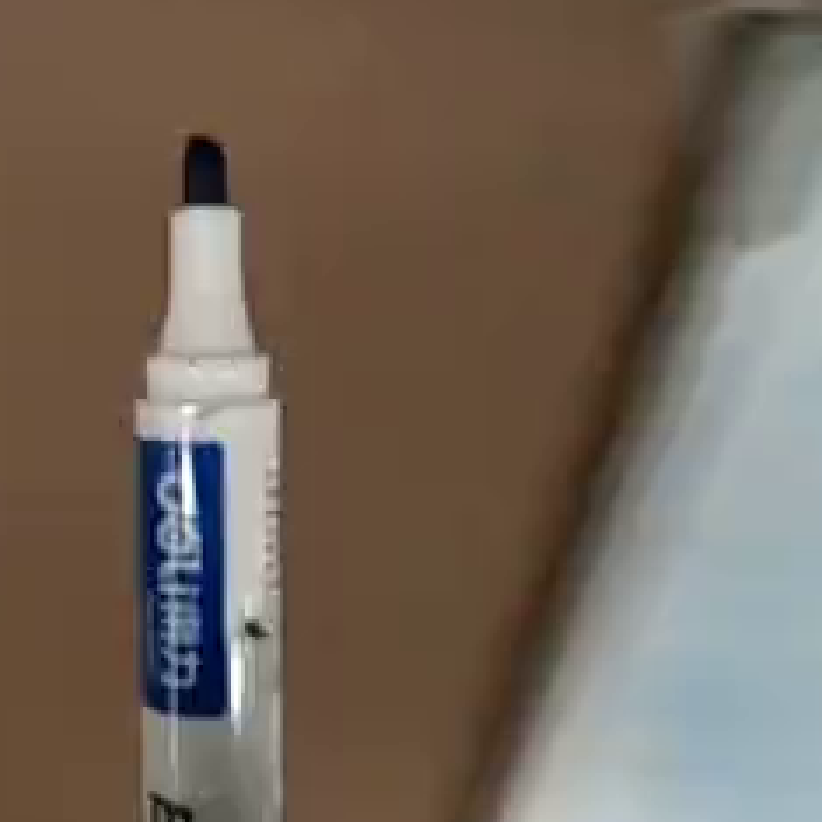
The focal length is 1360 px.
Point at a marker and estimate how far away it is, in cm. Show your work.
Position in the image: (204, 411)
Endpoints: (145, 729), (278, 729)
Apparent span = 278 − 145 = 133 px
True span ≈ 1.3 cm
Distance = focal length × true span / apparent span = 1360 × 1.3 / 133 = 13.3 cm
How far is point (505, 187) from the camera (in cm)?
29.1
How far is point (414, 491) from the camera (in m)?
0.325
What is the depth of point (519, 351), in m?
0.309
